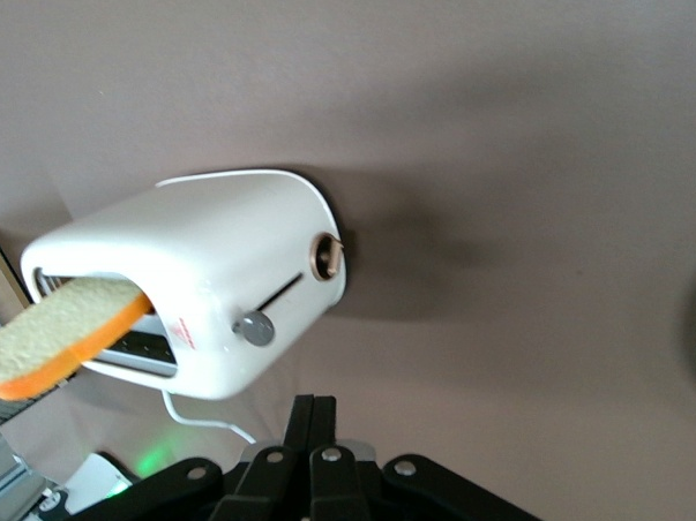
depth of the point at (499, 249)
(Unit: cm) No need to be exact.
33

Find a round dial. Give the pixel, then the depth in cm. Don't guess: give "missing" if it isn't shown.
(326, 258), 35cm

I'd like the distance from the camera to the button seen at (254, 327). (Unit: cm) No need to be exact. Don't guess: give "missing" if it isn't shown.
27

